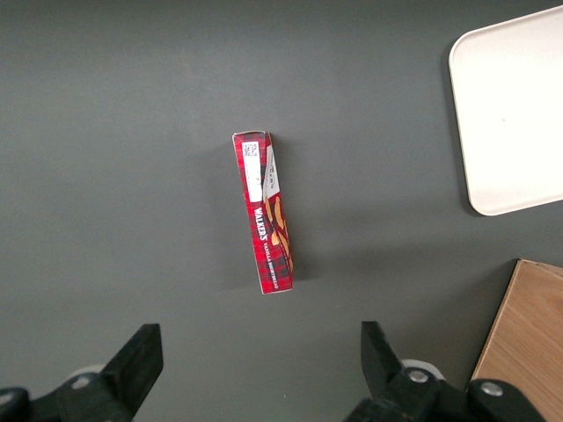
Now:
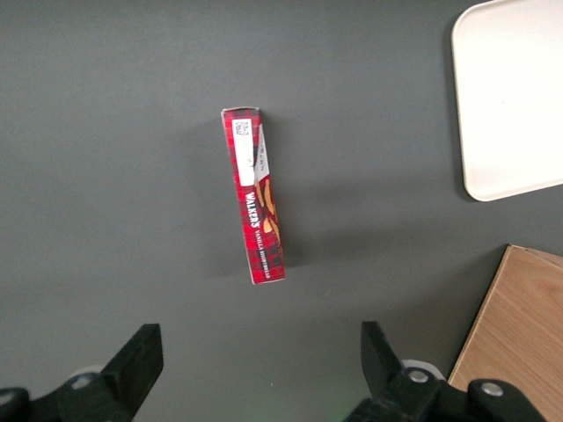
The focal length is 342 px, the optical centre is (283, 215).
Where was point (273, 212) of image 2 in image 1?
[282, 227]
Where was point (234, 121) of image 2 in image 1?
[243, 144]
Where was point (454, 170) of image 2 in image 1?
[458, 186]
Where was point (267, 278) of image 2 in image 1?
[276, 288]
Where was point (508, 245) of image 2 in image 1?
[518, 260]
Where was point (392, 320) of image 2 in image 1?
[403, 334]
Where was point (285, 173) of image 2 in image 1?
[294, 191]
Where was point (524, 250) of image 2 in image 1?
[535, 264]
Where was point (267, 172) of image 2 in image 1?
[278, 190]
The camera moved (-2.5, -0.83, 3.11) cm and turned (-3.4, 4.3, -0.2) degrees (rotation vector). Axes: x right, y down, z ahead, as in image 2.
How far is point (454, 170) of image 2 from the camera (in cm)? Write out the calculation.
Match in image 1: (458, 186)
Lens distortion: small
With the camera's turn undone = (458, 186) rotated by (3.4, -4.3, 0.2) degrees = (428, 167)
Disparity in x = 428 - 454 = -26 px
Pixels from centre = 428 - 283 = 145 px
Depth = (focal length * move right - pixels from centre * move ahead) / disparity = (342 * (-2.5) - 145 * 3.11) / (-26) = (-855 - 450.95) / (-26) = -1305.95 / (-26) = 50.2 cm
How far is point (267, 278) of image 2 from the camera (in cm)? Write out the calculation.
Match in image 1: (276, 288)
Lens distortion: small
With the camera's turn undone = (276, 288) rotated by (3.4, -4.3, 0.2) degrees = (250, 267)
Disparity in x = 250 - 267 = -17 px
Pixels from centre = 250 - 283 = -33 px
Depth = (focal length * move right - pixels from centre * move ahead) / disparity = (342 * (-2.5) - (-33) * 3.11) / (-17) = (-855 - (-102.63)) / (-17) = -752.37 / (-17) = 44.3 cm
